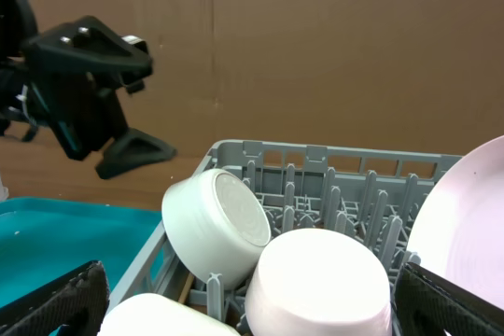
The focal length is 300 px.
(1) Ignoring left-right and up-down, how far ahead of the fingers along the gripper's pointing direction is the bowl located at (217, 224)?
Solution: 11.9 cm.
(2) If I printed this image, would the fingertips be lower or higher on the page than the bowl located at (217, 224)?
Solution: Lower.
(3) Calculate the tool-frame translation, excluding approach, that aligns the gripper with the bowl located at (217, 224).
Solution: Left 2.6 cm; down 6.4 cm.
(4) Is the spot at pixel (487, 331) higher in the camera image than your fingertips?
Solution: No.
